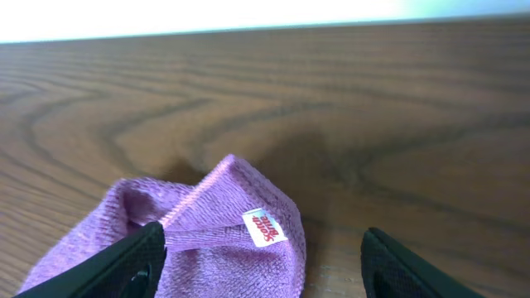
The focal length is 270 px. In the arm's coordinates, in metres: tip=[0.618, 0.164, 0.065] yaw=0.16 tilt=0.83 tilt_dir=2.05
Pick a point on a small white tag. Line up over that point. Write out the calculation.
Small white tag: at (266, 231)
Spot straight below the gripper: (289, 246)
Gap right in the image ≈ -0.014 m
Gap up in the image ≈ 0.007 m
Image right, in the arm's axes = (cos(yaw), sin(yaw)) = (cos(0.16), sin(0.16)) = (0.987, 0.159)
Image up, in the arm's axes = (-sin(yaw), cos(yaw)) = (-0.159, 0.987)
Move = gap right * image right + gap up * image up = -0.014 * (0.987, 0.159) + 0.007 * (-0.159, 0.987) = (-0.015, 0.005) m
Target = tip + move = (0.618, 0.164) + (-0.015, 0.005) = (0.603, 0.169) m
Length of the move = sqrt((-0.015)^2 + 0.005^2) = 0.016 m
Lined up before moving (within 0.02 m)? 0.016 < 0.02, so yes
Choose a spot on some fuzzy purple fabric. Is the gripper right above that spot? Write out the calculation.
Fuzzy purple fabric: at (218, 266)
Spot straight below the gripper: (289, 246)
Gap right in the image ≈ -0.050 m
Gap up in the image ≈ -0.012 m
Image right, in the arm's axes = (cos(yaw), sin(yaw)) = (cos(0.16), sin(0.16)) = (0.987, 0.159)
Image up, in the arm's axes = (-sin(yaw), cos(yaw)) = (-0.159, 0.987)
Move = gap right * image right + gap up * image up = -0.050 * (0.987, 0.159) + (-0.012) * (-0.159, 0.987) = (-0.047, -0.020) m
Target = tip + move = (0.618, 0.164) + (-0.047, -0.020) = (0.571, 0.144) m
Length of the move = sqrt((-0.047)^2 + (-0.020)^2) = 0.051 m
Lined up (within 0.02 m)? 0.051 >= 0.02, so no
